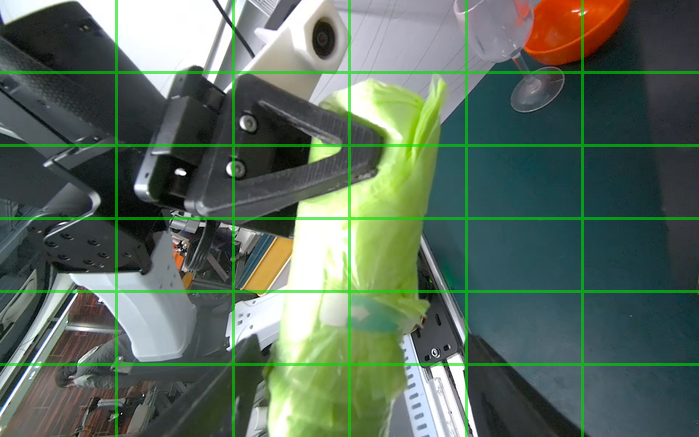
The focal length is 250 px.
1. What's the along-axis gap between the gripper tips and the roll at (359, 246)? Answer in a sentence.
Projected onto the approach axis, the distance from the fingertips to the roll at (359, 246) comes to 14 millimeters.
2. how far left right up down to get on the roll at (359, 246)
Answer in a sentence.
For a straight-on approach to the roll at (359, 246), shift the end effector 2 millimeters right and 37 millimeters up.
